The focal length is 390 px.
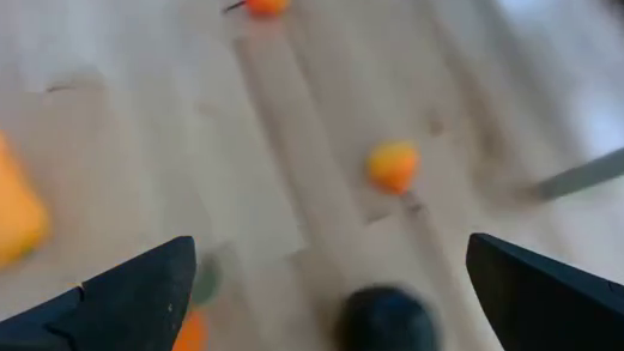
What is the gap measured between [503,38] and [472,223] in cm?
17.7

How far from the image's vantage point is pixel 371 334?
19.3cm

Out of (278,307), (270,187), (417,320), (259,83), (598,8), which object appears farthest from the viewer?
(598,8)

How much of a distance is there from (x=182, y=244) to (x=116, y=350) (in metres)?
0.032

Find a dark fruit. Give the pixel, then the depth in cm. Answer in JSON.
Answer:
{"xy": [388, 333], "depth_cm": 19.2}

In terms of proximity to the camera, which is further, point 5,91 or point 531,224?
point 531,224

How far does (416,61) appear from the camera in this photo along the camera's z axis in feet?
1.033

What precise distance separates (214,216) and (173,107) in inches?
3.04

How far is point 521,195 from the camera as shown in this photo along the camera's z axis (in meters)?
0.298

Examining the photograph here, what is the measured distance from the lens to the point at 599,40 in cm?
37.9

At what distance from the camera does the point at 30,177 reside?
0.217 metres

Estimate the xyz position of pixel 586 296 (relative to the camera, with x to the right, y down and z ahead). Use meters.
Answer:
(0.049, 0.022, 0.070)

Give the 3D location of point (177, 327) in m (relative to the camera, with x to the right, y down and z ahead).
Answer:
(-0.033, 0.037, 0.093)

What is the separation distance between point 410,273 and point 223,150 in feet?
0.478

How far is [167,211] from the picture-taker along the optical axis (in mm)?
230

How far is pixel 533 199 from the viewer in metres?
0.300

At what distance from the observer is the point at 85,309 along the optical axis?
6.4cm

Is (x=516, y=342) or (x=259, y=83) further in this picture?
(x=259, y=83)
